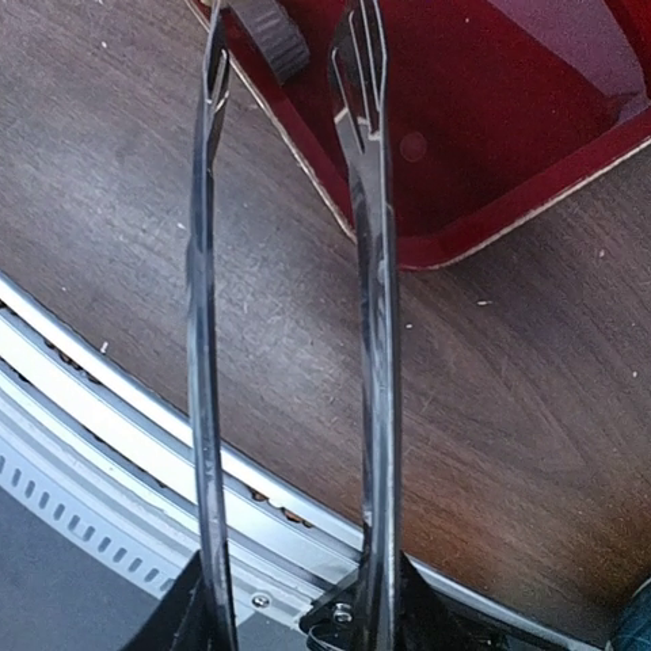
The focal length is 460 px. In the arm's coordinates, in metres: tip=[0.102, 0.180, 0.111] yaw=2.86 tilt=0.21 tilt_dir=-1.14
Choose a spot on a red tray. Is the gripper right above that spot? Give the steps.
Red tray: pixel (521, 98)
Where the gripper would land: (330, 387)
Gap right in the picture ≈ 0.076 m
Gap up in the picture ≈ 0.120 m
Picture right, in the arm's axes = (cos(yaw), sin(yaw)) = (cos(2.86), sin(2.86)) = (-0.961, 0.278)
Picture up, in the arm's axes = (-sin(yaw), cos(yaw)) = (-0.278, -0.961)
Move = gap right * picture right + gap up * picture up = 0.076 * (-0.961, 0.278) + 0.120 * (-0.278, -0.961) = (-0.106, -0.094) m
Target = tip + move = (0.102, 0.180) + (-0.106, -0.094) = (-0.004, 0.086) m
Distance to move = sqrt((-0.106)^2 + (-0.094)^2) = 0.142 m
Lined up (within 0.02 m)? 0.142 >= 0.02, so no
